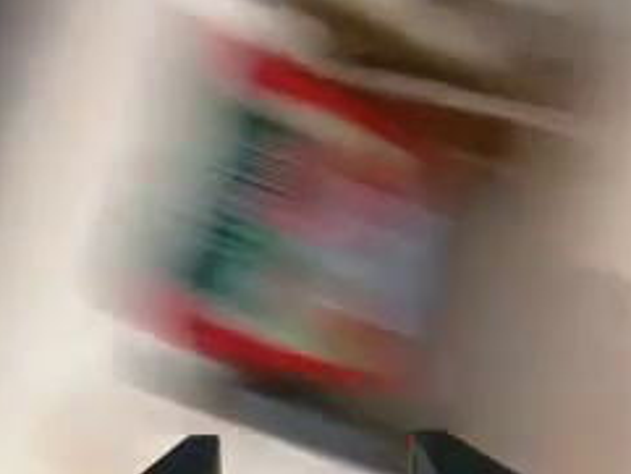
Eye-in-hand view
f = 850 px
Between pixel (229,341) and pixel (82,268), the one lying at greater depth is pixel (82,268).
Pixel (58,462) appears at a camera distance of 0.24 meters.
Ranking pixel (328,417) and pixel (556,276) by depth, the farther comes out as pixel (556,276).
